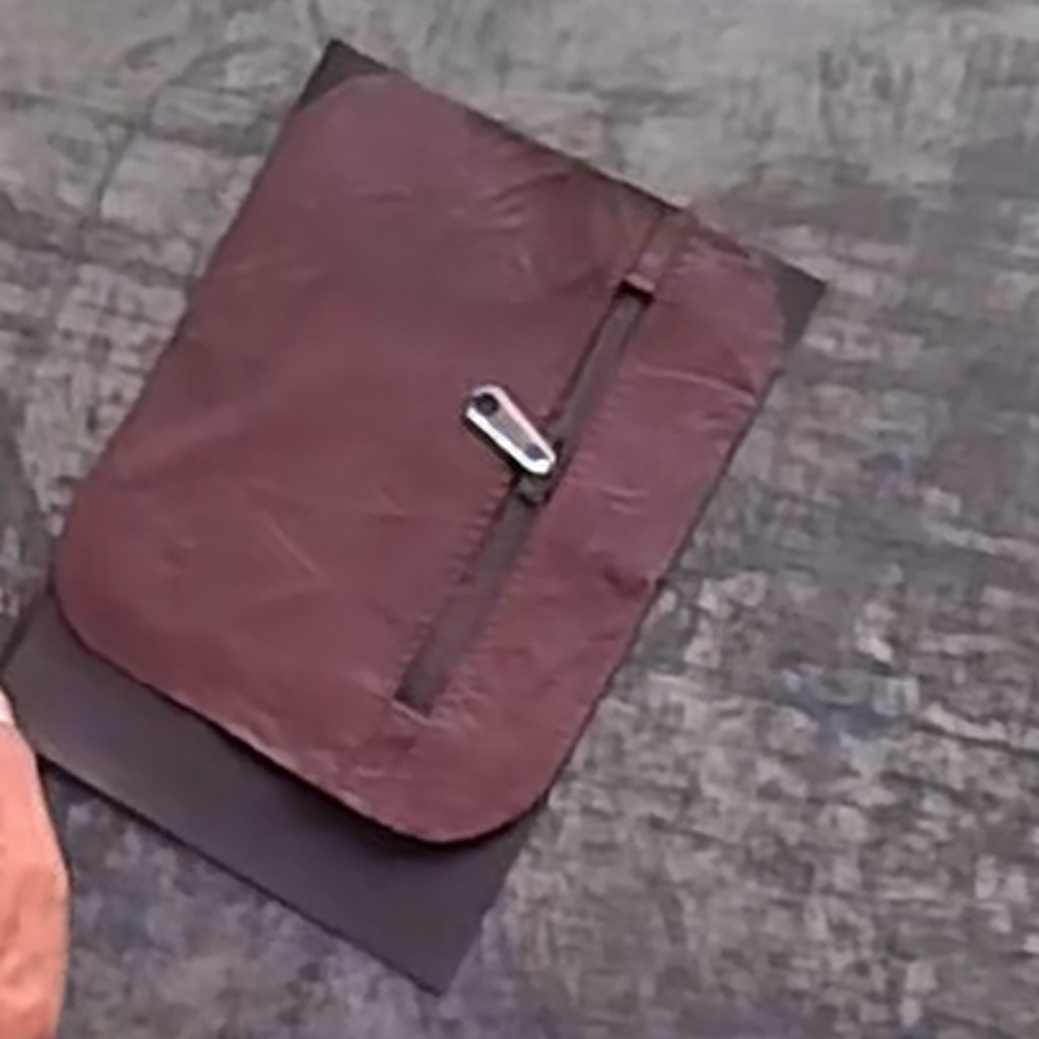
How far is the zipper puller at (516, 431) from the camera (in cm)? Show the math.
Endpoints: (470, 391), (551, 472)
True size ≈ 3.2 cm
Size in the image = √((551 − 470)² + (472 − 391)²) = 115 px
Focal length ≈ 1890 px
Depth = focal length × true size / size in the image = 1890 × 3.2 / 115 = 52.6 cm
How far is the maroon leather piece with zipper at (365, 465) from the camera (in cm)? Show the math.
Endpoints: (581, 162), (254, 749)
True size ≈ 19.1 cm
Size in the image = √((581 − 254)² + (749 − 162)²) = 672 px
Depth = focal length × true size / size in the image = 1890 × 19.1 / 672 = 53.7 cm
